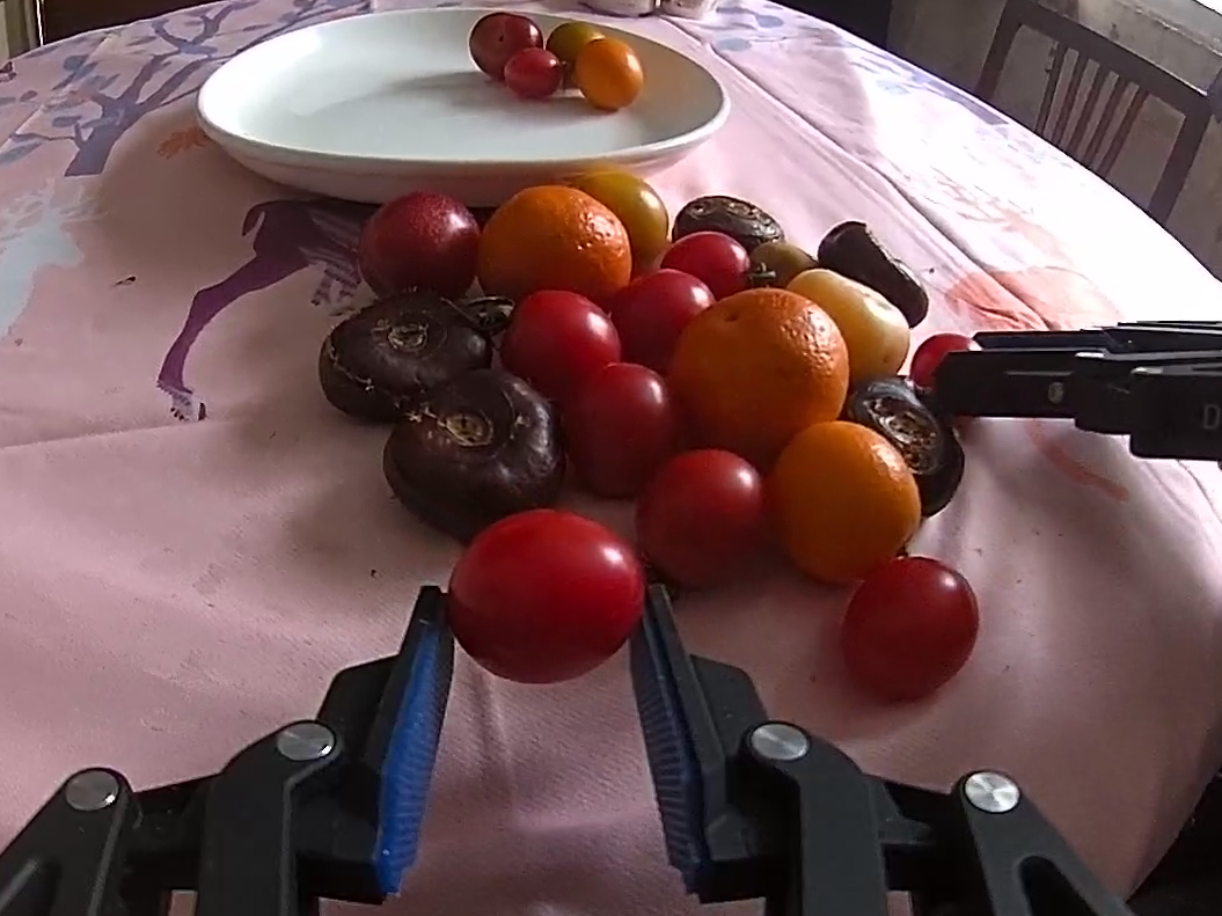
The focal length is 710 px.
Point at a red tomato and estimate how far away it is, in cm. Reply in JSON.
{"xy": [546, 593], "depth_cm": 10.4}
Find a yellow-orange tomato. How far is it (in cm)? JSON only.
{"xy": [609, 75], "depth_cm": 33.0}
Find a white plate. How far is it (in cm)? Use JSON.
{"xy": [359, 107], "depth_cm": 33.9}
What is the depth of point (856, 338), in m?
0.184
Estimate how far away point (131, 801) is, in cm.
6.2
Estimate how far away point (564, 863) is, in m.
0.106
